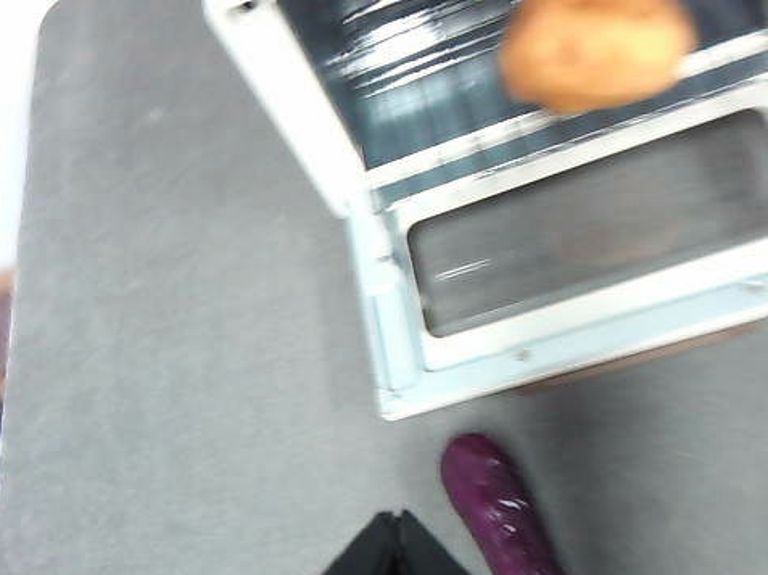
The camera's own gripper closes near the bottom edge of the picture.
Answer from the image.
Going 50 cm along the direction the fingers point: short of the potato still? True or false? False
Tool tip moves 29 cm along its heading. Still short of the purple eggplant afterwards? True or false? False
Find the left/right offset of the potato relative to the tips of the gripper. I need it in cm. Right by 9.3 cm
